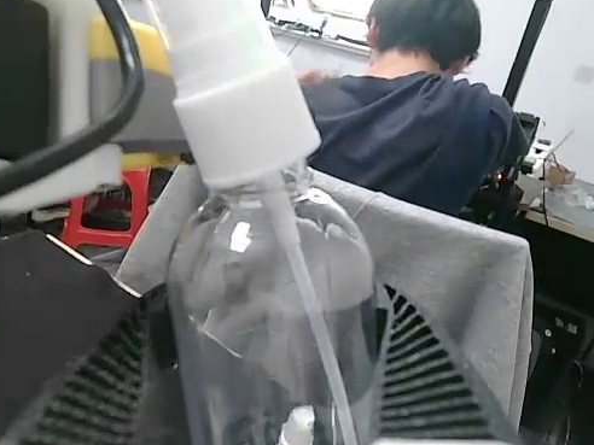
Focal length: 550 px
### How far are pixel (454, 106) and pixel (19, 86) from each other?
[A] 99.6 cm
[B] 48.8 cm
A

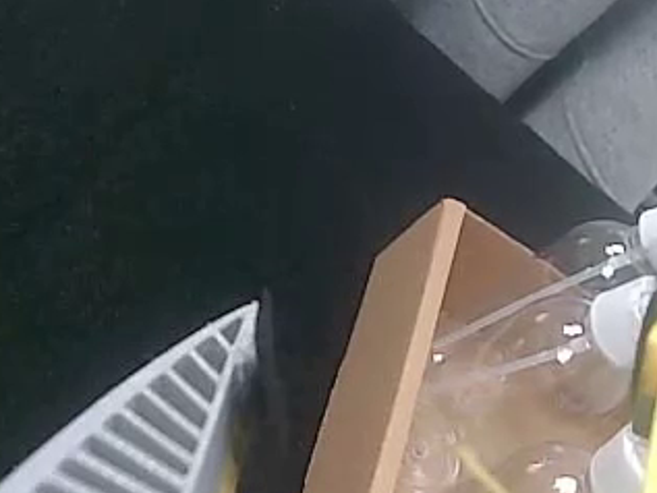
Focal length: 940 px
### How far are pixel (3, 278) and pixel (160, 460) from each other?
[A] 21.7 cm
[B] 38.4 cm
A

